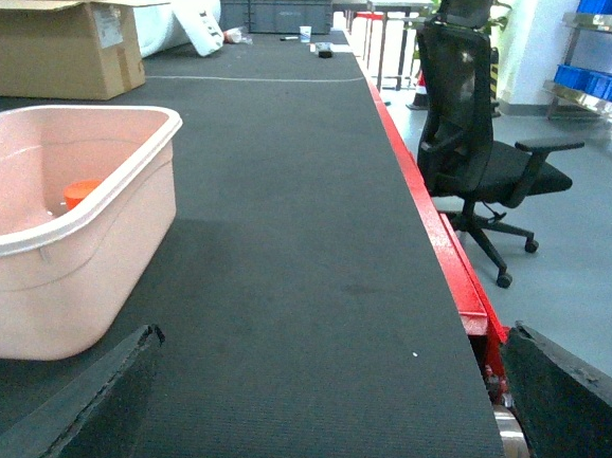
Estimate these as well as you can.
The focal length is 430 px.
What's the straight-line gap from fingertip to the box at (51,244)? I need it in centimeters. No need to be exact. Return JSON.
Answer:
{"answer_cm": 25}
